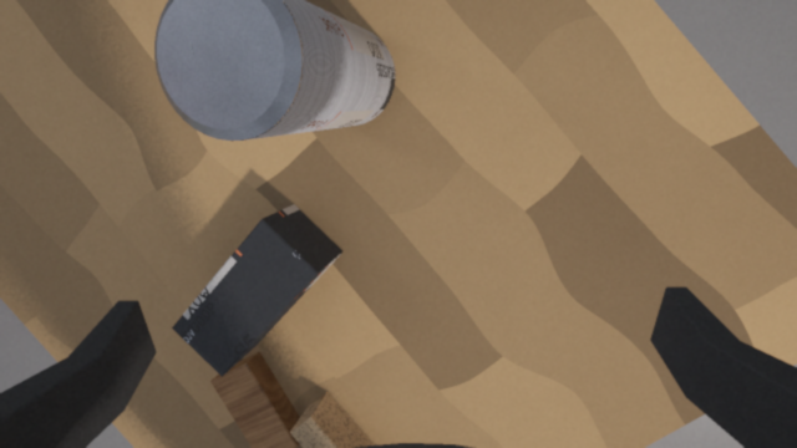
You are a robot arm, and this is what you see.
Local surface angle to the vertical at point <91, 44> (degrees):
90
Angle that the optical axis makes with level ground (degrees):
72
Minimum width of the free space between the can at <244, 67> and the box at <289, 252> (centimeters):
6
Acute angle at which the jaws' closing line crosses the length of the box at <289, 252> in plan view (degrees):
46
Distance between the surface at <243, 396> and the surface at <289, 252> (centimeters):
12
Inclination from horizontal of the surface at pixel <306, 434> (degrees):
0
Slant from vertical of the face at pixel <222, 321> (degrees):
90
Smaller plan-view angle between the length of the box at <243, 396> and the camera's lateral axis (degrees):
59
